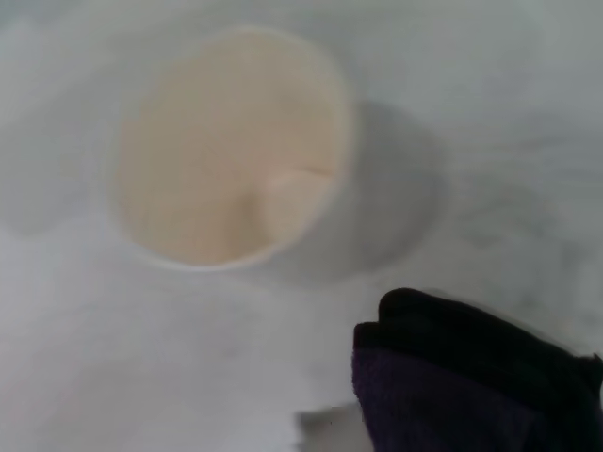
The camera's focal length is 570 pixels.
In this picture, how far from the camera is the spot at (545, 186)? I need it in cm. About 23.2 centimetres.
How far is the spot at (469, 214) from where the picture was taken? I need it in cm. Close to 23.8 centimetres.
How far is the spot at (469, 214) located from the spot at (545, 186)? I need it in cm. About 3.1 centimetres, straight-line.
